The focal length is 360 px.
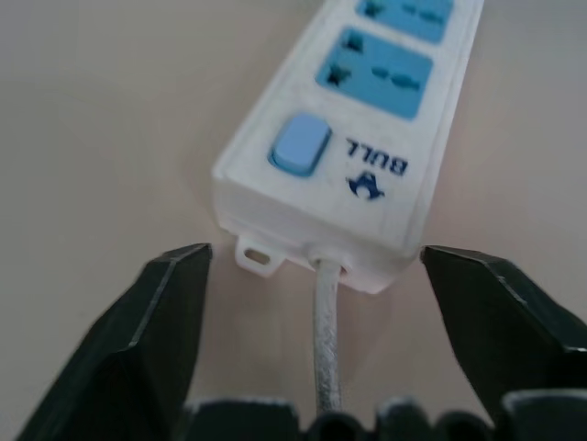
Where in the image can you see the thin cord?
[326,322]

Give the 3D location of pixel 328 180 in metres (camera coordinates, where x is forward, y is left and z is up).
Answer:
(0.104, -0.011, 0.011)

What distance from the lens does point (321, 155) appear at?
10.8cm

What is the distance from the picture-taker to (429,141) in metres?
0.12

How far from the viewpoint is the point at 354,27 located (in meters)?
0.14

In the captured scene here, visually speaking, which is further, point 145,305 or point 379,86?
point 379,86

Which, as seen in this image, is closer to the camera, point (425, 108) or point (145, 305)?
point (145, 305)

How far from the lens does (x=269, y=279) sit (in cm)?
12.7

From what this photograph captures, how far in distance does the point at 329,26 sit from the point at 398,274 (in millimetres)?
96

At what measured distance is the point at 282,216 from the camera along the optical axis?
104 millimetres

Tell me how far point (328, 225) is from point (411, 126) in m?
0.05

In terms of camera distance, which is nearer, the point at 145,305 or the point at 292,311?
the point at 145,305

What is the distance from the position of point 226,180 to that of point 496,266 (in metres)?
0.07

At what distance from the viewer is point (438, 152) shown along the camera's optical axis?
0.12 metres

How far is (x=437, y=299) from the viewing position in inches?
3.97

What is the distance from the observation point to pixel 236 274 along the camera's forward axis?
12.6cm

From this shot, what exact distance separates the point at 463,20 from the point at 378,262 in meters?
0.12

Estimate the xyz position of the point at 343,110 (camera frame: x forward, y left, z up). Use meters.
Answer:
(0.117, -0.018, 0.035)
